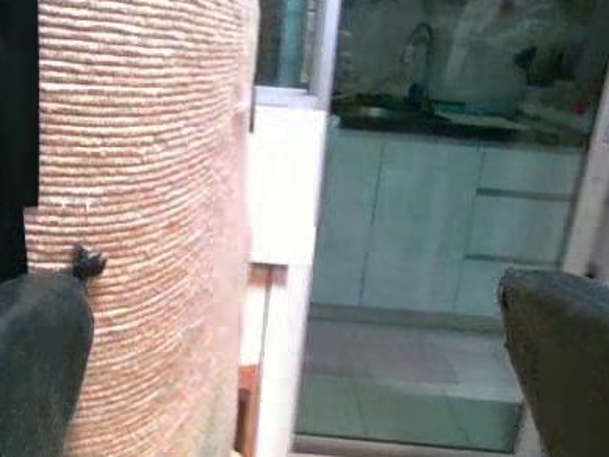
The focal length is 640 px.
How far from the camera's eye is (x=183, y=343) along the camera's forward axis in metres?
0.132

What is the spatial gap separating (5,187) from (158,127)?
3.1 cm

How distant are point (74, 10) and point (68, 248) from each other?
0.134 ft

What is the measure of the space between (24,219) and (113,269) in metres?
0.018

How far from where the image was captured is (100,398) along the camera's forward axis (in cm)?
11.6

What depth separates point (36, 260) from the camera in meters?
0.108

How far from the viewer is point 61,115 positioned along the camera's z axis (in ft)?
0.355

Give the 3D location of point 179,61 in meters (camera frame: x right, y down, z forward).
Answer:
(-0.024, -0.032, 0.121)

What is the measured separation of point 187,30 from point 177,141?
0.021 meters

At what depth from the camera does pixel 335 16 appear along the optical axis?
0.996 metres

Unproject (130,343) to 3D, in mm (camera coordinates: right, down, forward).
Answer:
(-33, 22, 117)

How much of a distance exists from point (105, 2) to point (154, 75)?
1.6 cm

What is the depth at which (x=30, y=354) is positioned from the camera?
7.2 centimetres

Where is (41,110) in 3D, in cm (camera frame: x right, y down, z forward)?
(-4.6, -2.0, 10.7)

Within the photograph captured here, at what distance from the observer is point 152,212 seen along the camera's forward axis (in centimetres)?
11.9

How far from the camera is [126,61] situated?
0.111 metres

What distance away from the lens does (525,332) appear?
9.6 cm
